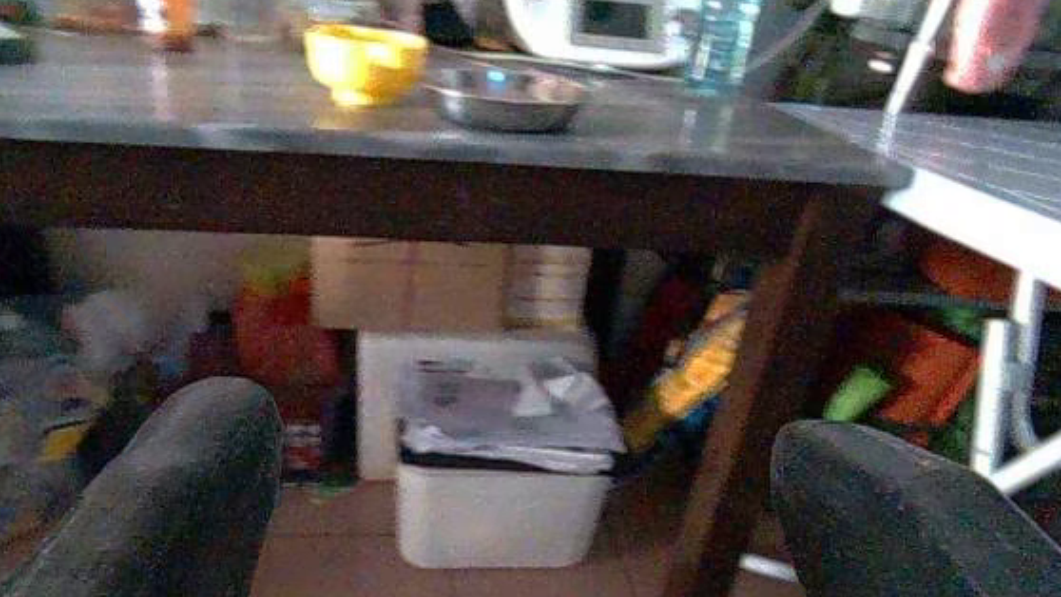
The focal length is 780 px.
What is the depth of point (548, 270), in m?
1.265
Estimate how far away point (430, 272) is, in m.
1.203
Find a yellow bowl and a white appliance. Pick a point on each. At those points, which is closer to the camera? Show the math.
Yellow bowl: at (367, 67), depth ≈ 67.9 cm
White appliance: at (578, 10), depth ≈ 99.1 cm
Compare the depths: 67.9 < 99.1
Closer to the camera: yellow bowl
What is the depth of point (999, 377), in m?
0.872
